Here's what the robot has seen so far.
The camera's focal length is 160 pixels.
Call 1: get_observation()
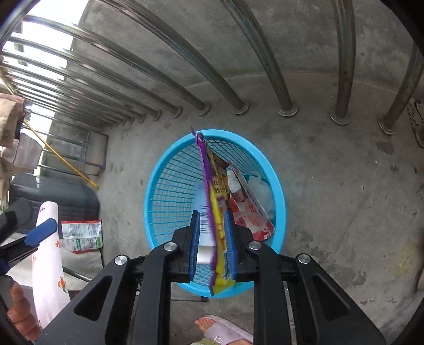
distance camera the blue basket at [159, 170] approx. 0.290 m
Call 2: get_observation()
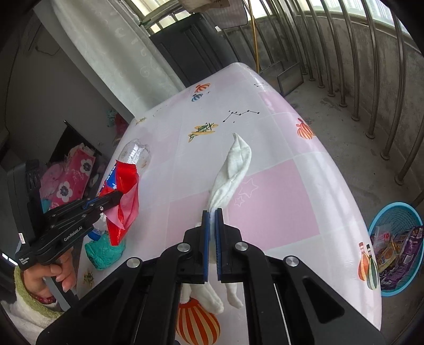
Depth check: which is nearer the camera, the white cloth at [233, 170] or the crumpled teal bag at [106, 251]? the white cloth
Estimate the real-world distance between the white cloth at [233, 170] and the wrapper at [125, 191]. approx. 0.142 m
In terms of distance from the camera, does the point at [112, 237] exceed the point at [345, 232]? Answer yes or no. yes
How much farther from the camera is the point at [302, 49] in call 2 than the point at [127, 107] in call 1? 0.147 m
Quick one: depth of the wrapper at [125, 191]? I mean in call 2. approx. 0.191 m
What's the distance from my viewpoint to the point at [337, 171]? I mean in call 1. approx. 0.291 m
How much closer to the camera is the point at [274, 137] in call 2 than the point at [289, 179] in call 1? 0.134 m
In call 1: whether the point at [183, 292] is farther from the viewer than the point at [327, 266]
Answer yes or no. yes
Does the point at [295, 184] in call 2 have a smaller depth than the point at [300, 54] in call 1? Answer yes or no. yes
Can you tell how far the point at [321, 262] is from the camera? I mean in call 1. approx. 0.269 m
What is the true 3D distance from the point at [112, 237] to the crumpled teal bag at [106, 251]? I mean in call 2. approx. 0.075 m
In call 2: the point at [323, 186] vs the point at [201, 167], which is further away the point at [201, 167]
